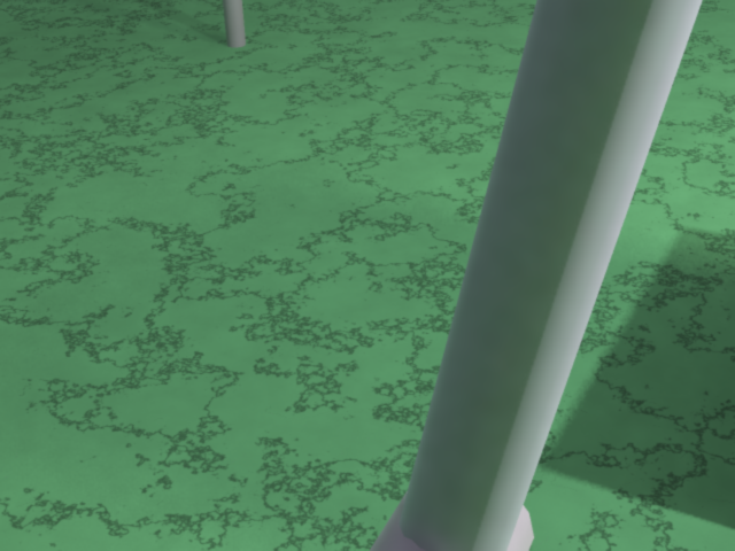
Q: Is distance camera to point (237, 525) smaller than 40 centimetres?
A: No
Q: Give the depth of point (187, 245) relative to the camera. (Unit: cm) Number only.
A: 100.4
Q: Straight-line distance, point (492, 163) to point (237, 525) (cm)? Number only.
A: 59.7
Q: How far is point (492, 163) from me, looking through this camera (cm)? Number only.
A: 114.9
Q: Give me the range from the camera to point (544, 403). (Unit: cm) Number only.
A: 38.4
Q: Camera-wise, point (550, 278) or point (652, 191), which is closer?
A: point (550, 278)
